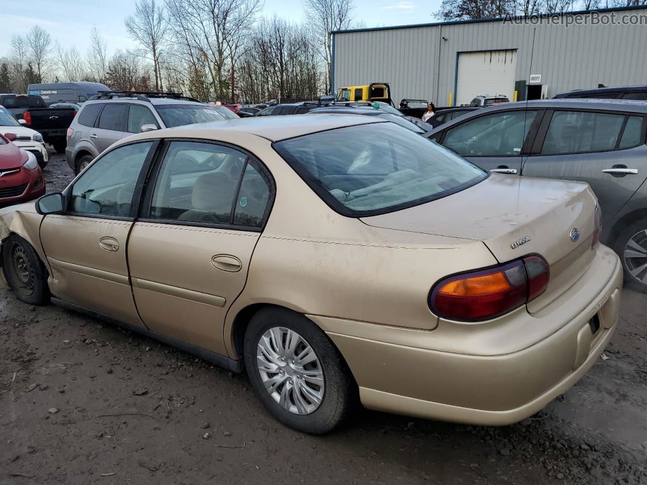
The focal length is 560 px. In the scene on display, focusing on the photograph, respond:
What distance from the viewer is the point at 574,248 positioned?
2.61 meters

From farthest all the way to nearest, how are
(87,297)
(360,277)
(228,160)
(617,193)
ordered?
(617,193)
(87,297)
(228,160)
(360,277)

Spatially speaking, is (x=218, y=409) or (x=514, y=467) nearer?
(x=514, y=467)

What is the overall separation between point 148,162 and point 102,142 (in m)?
7.21

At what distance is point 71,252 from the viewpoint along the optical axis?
3879 mm

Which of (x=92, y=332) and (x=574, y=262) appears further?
(x=92, y=332)

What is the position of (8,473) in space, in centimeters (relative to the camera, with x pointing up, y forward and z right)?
(-110, 261, -150)

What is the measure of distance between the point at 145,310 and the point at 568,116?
13.1 feet

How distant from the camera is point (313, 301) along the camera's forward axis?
2.49 meters

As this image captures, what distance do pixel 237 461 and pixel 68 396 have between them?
1290mm

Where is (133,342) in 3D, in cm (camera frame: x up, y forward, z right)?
(-73, 405, -139)

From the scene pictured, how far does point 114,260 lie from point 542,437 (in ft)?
8.77

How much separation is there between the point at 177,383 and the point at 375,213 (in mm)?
1753

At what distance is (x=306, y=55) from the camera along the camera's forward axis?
49701mm

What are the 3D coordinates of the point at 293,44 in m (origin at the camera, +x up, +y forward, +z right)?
(17.51, 49.52, -2.63)

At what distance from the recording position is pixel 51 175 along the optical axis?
1328 cm

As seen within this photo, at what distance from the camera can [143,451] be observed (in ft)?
9.06

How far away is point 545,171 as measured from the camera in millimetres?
4999

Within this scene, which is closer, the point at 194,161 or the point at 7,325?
the point at 194,161

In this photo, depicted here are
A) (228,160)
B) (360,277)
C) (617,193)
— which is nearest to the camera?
(360,277)

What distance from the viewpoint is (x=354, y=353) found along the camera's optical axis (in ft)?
7.99

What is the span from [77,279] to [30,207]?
0.95 metres

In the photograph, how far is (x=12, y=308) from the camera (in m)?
4.72
